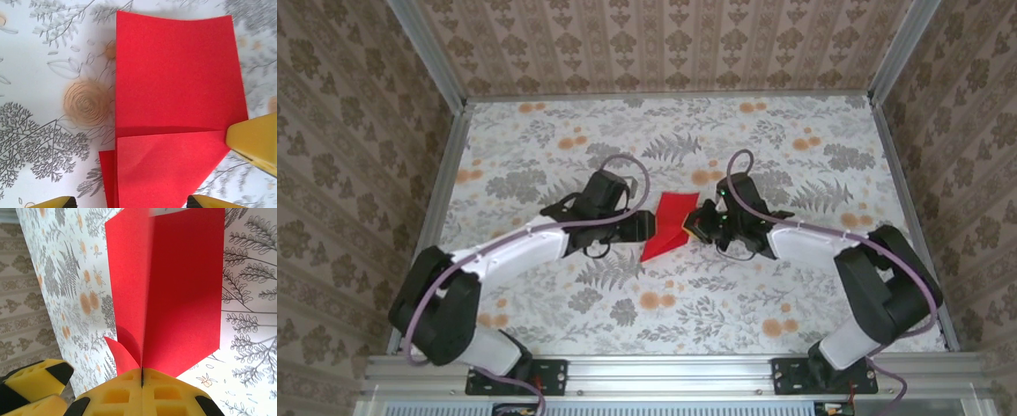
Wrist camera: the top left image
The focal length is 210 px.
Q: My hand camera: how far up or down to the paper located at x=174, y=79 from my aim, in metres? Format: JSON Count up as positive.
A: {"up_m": 0.035}
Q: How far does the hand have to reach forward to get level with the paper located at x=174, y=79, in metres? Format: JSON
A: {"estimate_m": 0.094}
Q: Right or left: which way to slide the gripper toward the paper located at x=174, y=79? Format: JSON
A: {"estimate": "right"}
